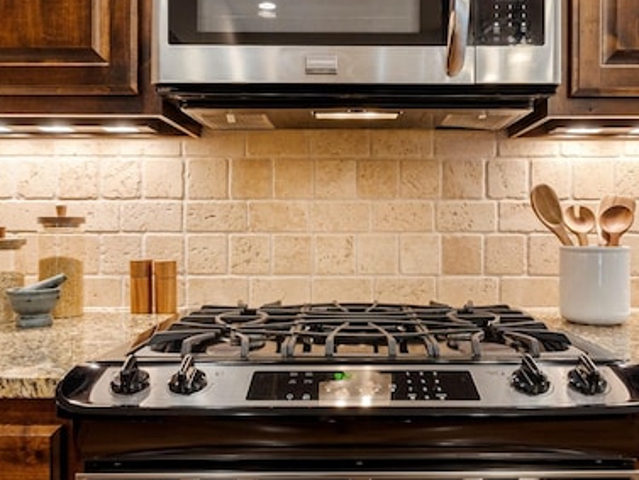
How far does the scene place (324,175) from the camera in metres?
1.68

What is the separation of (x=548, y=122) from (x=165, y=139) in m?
0.92

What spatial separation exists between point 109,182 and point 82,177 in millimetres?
68

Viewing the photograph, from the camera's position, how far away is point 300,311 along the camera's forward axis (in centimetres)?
148

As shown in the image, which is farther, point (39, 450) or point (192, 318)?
point (192, 318)

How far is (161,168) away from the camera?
169 centimetres

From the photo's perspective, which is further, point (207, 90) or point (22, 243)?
point (22, 243)

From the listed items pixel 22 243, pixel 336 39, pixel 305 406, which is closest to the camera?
pixel 305 406

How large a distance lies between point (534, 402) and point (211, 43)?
0.87 metres

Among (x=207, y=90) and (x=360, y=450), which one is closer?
(x=360, y=450)

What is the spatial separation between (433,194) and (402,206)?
0.27 ft

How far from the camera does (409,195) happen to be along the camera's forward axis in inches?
65.7

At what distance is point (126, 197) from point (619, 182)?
4.07ft

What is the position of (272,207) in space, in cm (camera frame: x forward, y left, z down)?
(169, 12, -8)

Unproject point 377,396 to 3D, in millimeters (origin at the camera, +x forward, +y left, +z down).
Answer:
(956, -84, 225)

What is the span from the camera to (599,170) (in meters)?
1.63

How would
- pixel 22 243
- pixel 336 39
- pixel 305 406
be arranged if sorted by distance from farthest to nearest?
pixel 22 243, pixel 336 39, pixel 305 406

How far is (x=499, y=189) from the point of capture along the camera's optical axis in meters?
1.65

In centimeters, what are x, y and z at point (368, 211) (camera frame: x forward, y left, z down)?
(167, -13, -7)

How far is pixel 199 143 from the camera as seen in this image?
168 cm

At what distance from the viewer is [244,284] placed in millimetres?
1692

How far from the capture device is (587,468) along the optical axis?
96cm

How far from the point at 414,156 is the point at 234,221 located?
1.59ft
